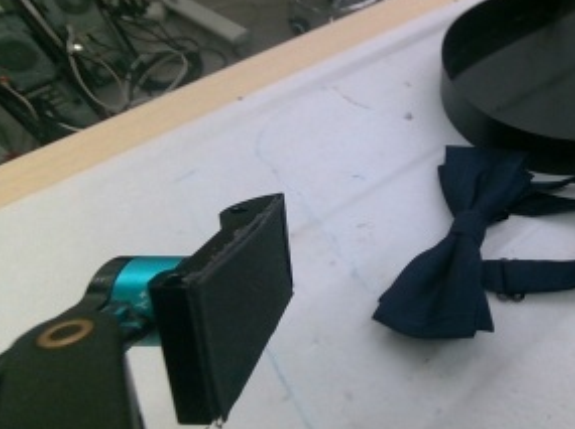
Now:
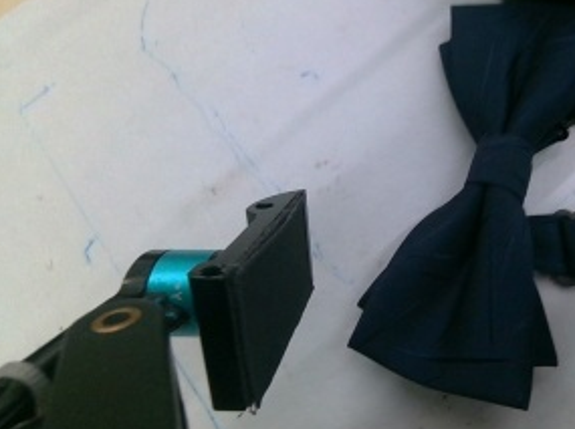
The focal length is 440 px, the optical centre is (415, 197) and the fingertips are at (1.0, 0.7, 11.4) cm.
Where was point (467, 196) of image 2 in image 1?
[447, 240]
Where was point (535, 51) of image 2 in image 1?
[490, 170]
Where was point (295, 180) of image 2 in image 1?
[344, 233]
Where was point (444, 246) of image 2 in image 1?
[432, 266]
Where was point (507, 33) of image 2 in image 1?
[476, 161]
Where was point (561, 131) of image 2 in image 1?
[504, 215]
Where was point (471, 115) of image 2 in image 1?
[452, 201]
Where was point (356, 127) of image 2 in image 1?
[384, 207]
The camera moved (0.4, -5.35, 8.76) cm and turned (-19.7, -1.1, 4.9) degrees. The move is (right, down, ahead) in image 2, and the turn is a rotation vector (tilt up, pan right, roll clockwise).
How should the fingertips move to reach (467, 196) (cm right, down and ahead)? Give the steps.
Match in image 1: (447, 240)
Lens distortion: small
Without the rotation = (447, 240) rotated by (19.7, 1.1, -4.9) degrees = (454, 83)
Disparity in y = 83 - 196 = -113 px
Pixels from centre = 83 - 197 = -114 px
Depth = (focal length * move down - pixels from centre * move ahead) / disparity = (440 * (-5.35) - (-114) * 8.76) / (-113) = (-2354 - (-998.64)) / (-113) = -1355.36 / (-113) = 12.0 cm
Right of the camera = (x - centre x) * depth / focal length = (467 - 415) * 12.0 / 440 = 1.4 cm
Down from the camera = (y - centre y) * depth / focal length = (196 - 197) * 12.0 / 440 = 0.0 cm
Offset = (right, down, depth) - fingertips = (1.4, 0.0, 12.0) - (1.0, 0.7, 11.4) = (0.4, -0.7, 0.6) cm
Between the fingers? maybe
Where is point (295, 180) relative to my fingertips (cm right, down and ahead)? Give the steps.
Match in image 1: (344, 233)
Lens distortion: small
Without the rotation = (344, 233) rotated by (19.7, 1.1, -4.9) degrees = (348, 85)
Disparity in y = 85 - 180 = -95 px
Pixels from centre = 85 - 197 = -112 px
Depth = (focal length * move down - pixels from centre * move ahead) / disparity = (440 * (-5.35) - (-112) * 8.76) / (-95) = (-2354 - (-981.12)) / (-95) = -1372.88 / (-95) = 14.5 cm
Right of the camera = (x - centre x) * depth / focal length = (295 - 415) * 14.5 / 440 = -4.0 cm
Down from the camera = (y - centre y) * depth / focal length = (180 - 197) * 14.5 / 440 = -0.6 cm
Offset = (right, down, depth) - fingertips = (-4.0, -0.6, 14.5) - (1.0, 0.7, 11.4) = (-5.0, -1.3, 3.1) cm
Between the fingers? no
